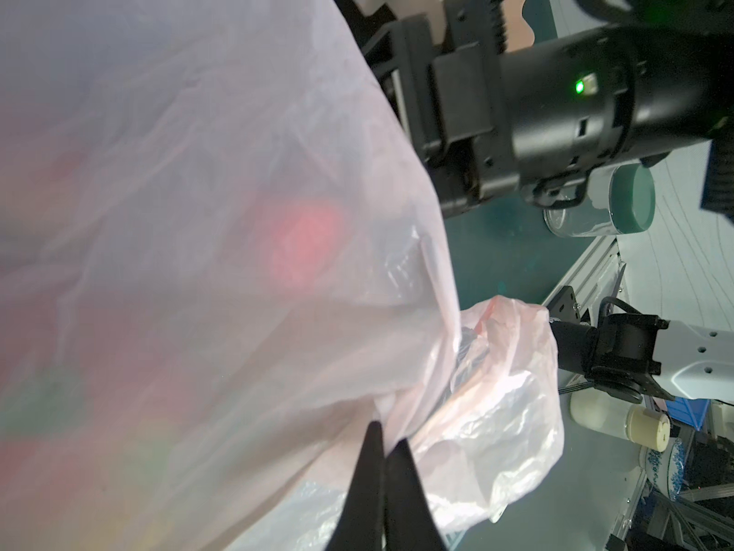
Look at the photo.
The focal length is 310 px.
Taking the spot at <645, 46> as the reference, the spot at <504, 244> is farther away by 277 mm.
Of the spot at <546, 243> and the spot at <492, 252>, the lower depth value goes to the spot at <492, 252>.
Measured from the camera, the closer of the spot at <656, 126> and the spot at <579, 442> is the spot at <656, 126>.
